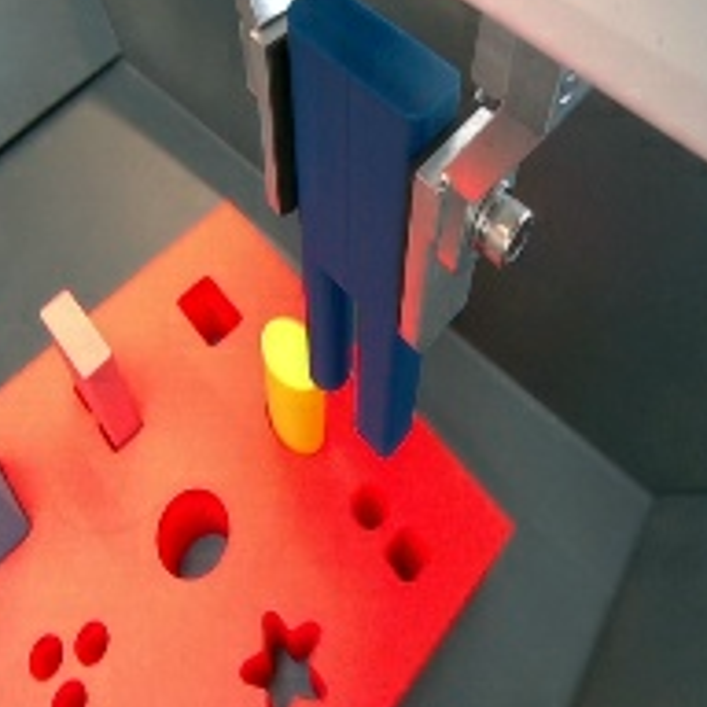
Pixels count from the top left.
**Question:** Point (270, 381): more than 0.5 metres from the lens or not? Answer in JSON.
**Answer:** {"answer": false}

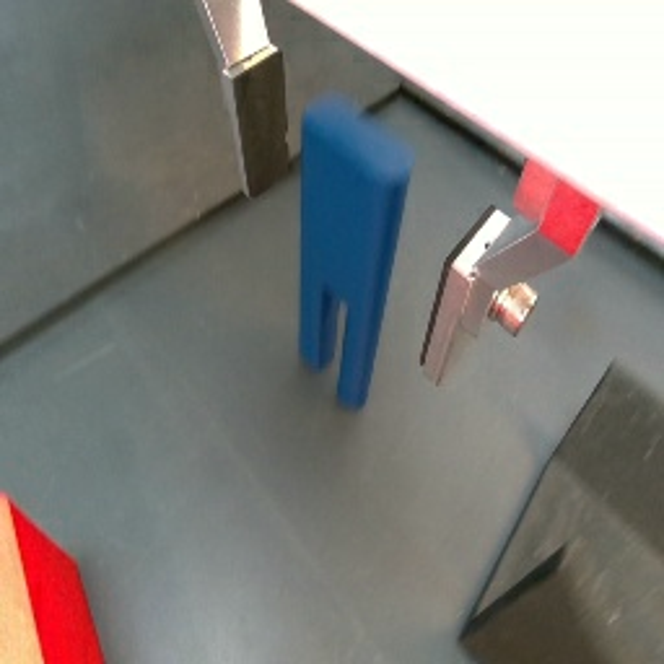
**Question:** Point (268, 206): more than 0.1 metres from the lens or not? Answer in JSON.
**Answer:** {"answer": true}

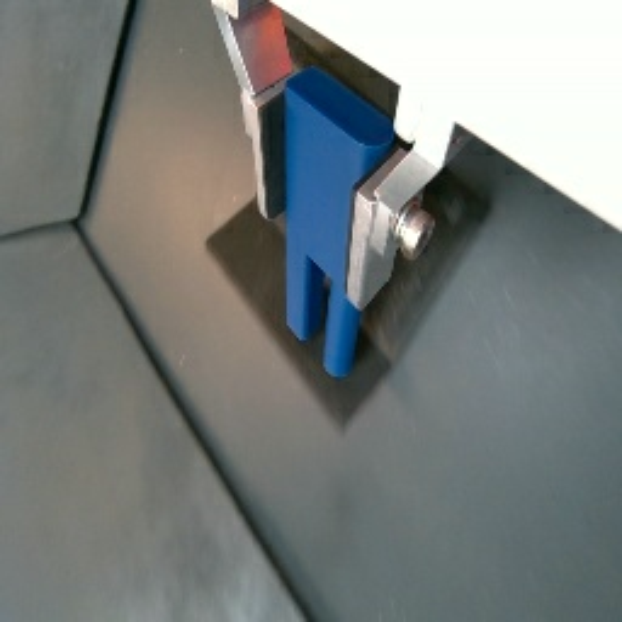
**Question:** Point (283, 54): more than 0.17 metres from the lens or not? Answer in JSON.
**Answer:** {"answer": false}

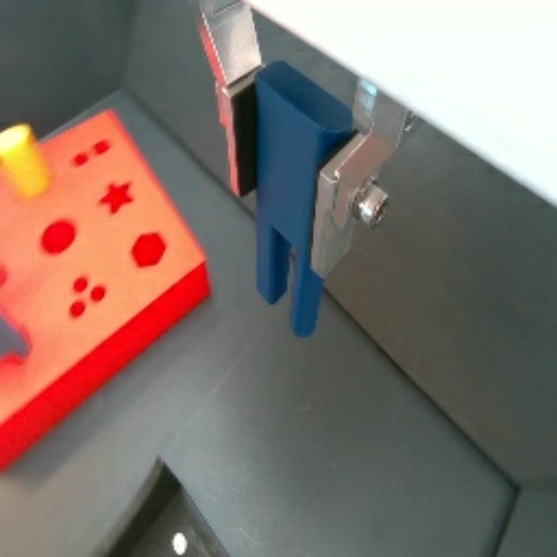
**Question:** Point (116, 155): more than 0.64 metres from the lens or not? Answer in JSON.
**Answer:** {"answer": false}

